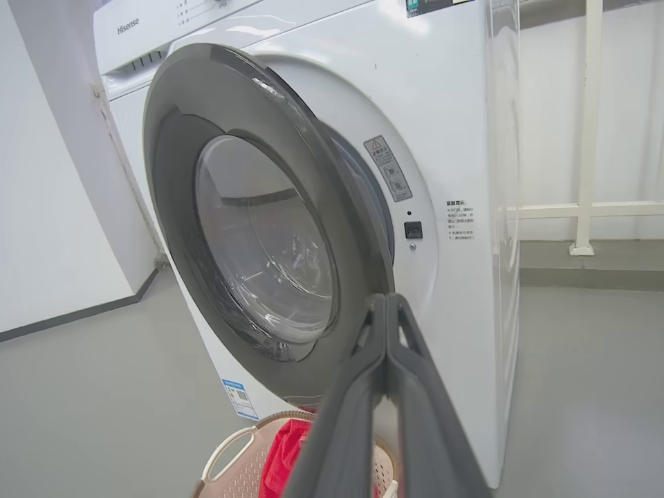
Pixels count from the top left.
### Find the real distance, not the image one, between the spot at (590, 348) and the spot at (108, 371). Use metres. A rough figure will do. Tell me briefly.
My estimate is 1.6 m.

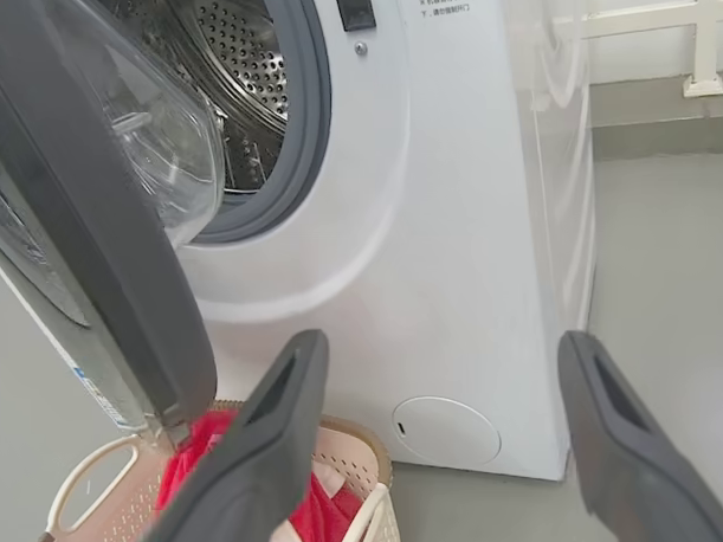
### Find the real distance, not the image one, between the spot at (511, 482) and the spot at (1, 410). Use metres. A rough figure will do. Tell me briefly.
My estimate is 0.9 m.

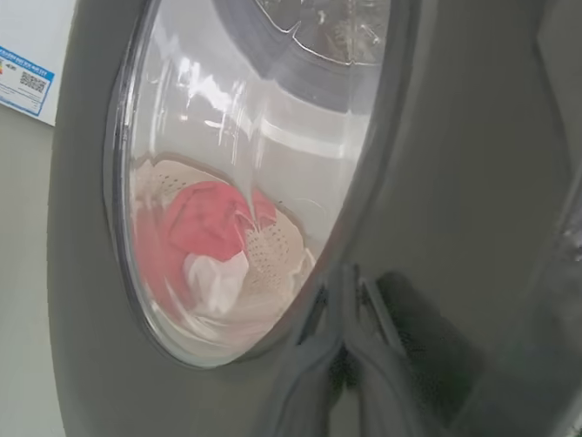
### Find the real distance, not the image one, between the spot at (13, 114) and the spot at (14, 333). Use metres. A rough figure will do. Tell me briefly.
My estimate is 0.3 m.

